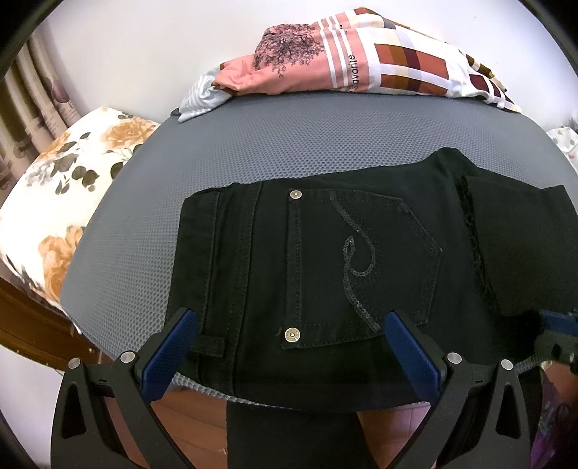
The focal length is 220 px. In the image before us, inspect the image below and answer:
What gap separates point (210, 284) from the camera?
154mm

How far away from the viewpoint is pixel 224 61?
17.82 inches

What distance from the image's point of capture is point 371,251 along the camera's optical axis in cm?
16.2

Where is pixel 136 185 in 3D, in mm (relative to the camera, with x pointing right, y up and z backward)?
(-294, 112, -342)

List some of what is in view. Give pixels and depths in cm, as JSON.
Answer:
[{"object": "grey mattress", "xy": [289, 141], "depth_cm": 29.9}]

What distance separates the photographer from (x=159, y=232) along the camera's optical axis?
0.824 feet

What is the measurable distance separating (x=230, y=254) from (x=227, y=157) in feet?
0.67

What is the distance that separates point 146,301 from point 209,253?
11.4cm

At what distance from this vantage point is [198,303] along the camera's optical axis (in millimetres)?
147

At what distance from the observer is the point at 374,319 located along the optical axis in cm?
13.8

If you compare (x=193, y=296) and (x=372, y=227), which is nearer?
(x=193, y=296)

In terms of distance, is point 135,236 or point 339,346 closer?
point 339,346

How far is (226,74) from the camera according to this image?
397mm

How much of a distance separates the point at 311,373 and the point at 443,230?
6.26 inches

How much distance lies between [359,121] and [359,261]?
0.852ft

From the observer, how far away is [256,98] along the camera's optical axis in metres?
0.44

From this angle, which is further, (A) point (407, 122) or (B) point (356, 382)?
(A) point (407, 122)

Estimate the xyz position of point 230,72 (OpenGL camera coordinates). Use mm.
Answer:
(-139, 403, -396)
